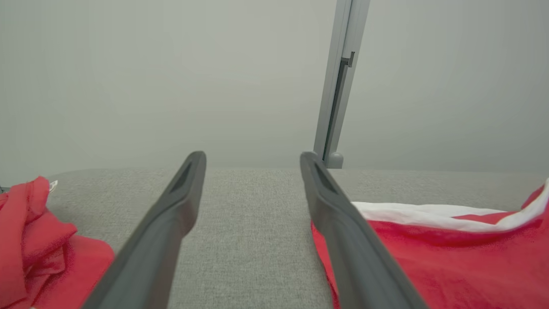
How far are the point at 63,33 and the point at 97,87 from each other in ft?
0.435

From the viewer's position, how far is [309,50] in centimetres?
54.9

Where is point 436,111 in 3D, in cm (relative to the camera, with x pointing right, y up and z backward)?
(40.6, 10.8, -63.4)

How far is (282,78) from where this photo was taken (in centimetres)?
57.5

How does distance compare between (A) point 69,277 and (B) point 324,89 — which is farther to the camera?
(B) point 324,89

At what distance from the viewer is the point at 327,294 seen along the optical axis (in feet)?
0.645

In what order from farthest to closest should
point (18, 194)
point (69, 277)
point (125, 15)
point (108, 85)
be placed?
1. point (108, 85)
2. point (125, 15)
3. point (18, 194)
4. point (69, 277)

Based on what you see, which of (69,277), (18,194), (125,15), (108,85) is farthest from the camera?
(108,85)

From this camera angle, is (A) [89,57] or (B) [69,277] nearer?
(B) [69,277]

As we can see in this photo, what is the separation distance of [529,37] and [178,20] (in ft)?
2.594

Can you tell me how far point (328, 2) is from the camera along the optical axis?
0.505 metres

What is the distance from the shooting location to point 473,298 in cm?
17.0

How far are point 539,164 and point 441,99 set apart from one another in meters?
0.405

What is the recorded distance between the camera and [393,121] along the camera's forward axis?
0.644 meters

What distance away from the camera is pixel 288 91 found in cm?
59.2

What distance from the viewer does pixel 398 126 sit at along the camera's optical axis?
652 mm

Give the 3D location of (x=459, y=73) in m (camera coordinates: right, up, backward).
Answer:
(0.437, 0.192, -0.588)

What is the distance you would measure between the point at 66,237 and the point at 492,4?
0.805 meters

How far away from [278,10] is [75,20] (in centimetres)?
44.2

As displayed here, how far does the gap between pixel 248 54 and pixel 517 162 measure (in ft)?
2.655

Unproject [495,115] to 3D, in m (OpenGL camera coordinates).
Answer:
(0.569, 0.100, -0.646)

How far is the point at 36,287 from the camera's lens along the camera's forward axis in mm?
156

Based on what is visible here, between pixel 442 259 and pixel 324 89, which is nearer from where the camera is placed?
pixel 442 259
